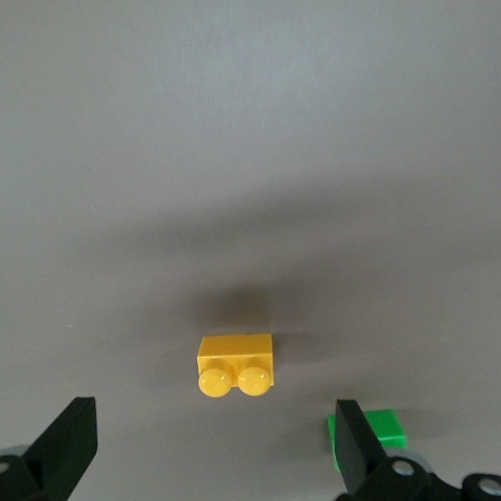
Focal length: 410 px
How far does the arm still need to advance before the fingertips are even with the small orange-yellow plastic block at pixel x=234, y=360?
I'd say 0.155 m.

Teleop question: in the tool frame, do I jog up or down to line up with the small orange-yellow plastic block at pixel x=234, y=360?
It's down.

